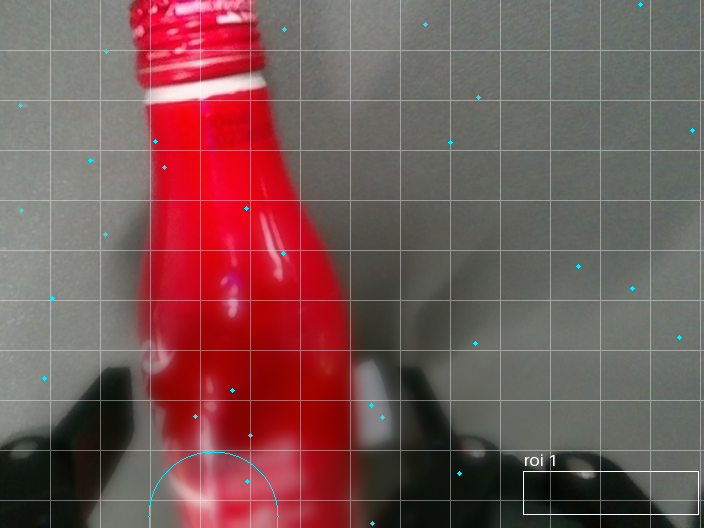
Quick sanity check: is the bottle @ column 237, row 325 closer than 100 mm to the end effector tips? yes
